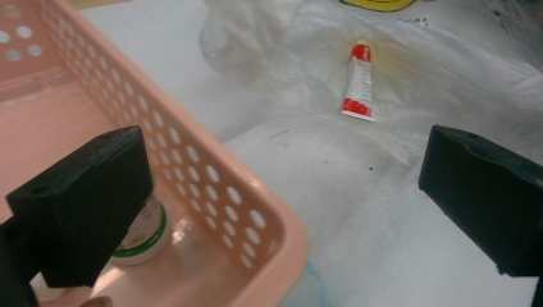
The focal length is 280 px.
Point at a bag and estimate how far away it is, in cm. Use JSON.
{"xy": [268, 45], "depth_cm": 32.0}
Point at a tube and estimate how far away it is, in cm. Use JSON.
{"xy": [359, 79], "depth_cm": 29.0}
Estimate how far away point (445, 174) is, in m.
0.075
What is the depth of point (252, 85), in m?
0.279
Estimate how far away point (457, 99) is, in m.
0.314
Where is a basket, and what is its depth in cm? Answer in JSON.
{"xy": [211, 192], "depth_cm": 13.8}
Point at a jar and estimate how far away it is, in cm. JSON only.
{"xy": [141, 234], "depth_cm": 14.4}
